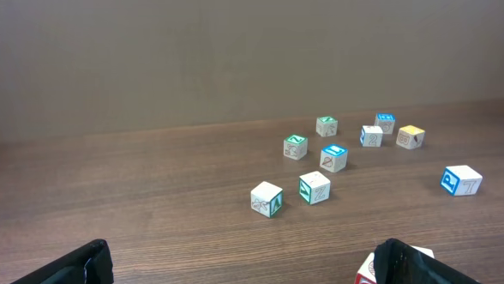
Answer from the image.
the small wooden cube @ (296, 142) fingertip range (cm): 37.8
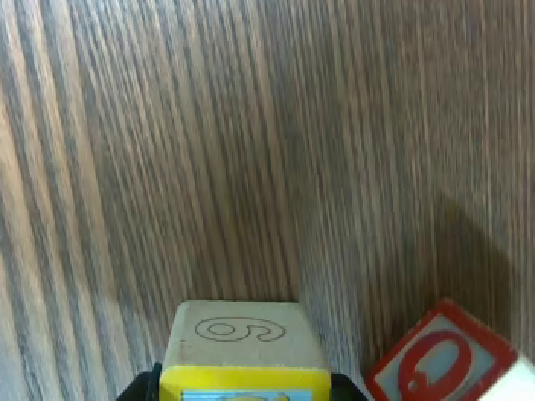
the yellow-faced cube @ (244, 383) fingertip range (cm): 1.3
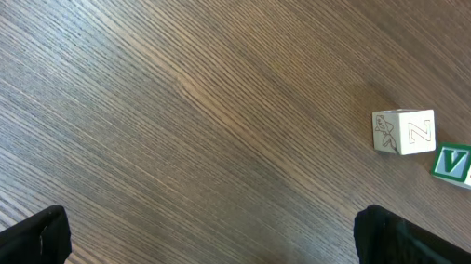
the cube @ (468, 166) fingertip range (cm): 22.9
